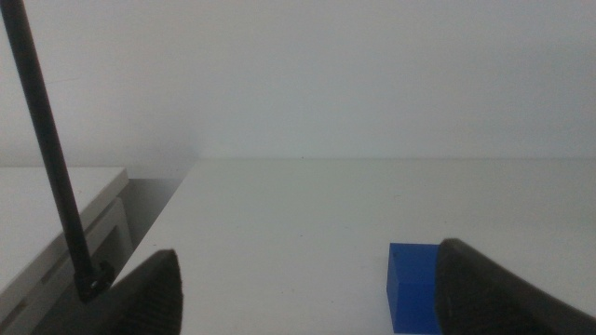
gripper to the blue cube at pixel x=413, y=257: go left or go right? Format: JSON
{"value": "right"}
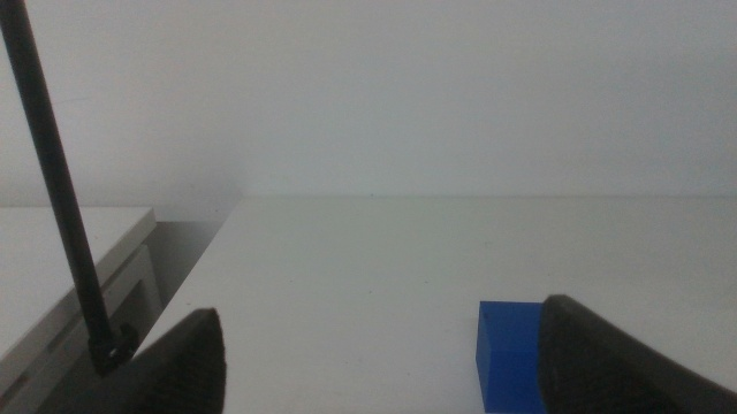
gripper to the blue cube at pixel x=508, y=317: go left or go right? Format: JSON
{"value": "right"}
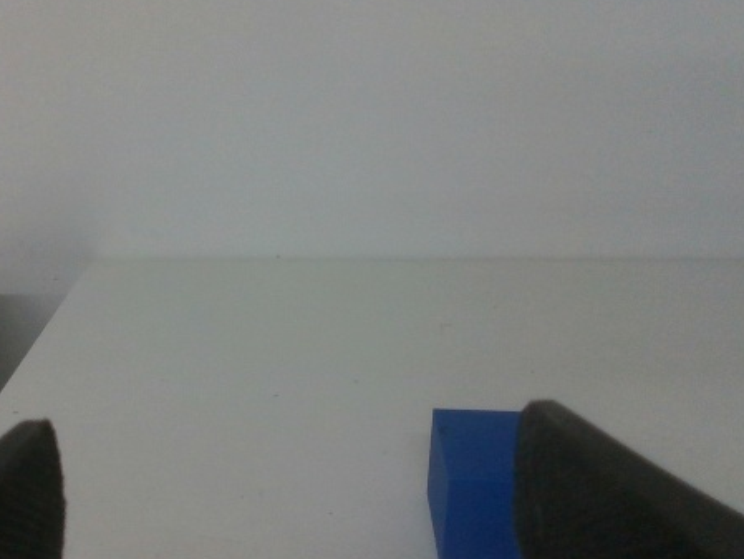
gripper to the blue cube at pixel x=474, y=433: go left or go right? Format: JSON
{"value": "right"}
